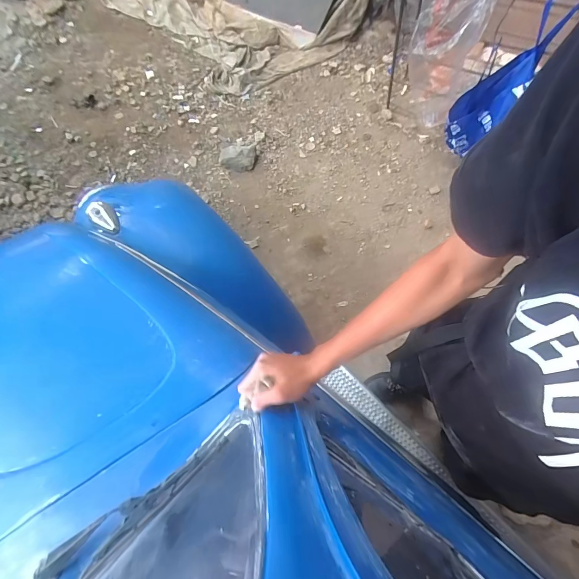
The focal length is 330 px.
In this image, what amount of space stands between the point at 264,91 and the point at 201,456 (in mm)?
2029

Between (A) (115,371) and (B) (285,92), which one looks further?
(B) (285,92)

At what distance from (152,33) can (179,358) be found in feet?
7.678

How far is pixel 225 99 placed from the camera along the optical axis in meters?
1.963

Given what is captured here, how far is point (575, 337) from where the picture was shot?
0.257 metres

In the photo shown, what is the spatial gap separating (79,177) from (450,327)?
6.850ft

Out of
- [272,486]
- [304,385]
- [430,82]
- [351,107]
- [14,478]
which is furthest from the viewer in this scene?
[351,107]

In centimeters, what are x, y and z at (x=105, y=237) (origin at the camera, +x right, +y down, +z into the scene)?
(-52.1, -14.7, 92.1)

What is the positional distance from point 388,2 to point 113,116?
1690 millimetres

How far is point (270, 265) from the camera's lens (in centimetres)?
161.4

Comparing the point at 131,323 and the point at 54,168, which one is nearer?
the point at 131,323

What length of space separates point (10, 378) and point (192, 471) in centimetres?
43.5

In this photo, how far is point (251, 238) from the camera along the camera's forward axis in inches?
66.24

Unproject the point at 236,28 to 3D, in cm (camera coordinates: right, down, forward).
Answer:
(-31.9, -157.1, 196.6)

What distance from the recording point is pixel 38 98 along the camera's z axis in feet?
6.642

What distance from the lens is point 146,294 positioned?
707mm

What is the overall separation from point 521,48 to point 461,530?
1521 millimetres

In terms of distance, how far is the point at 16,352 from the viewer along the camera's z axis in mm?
656

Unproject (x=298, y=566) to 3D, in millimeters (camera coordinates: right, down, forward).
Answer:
(7, 218, 257)

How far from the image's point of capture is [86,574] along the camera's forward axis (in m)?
0.446

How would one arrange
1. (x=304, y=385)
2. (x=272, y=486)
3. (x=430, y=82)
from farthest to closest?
(x=430, y=82), (x=304, y=385), (x=272, y=486)

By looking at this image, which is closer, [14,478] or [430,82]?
[14,478]

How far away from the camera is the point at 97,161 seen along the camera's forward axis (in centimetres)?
187.2
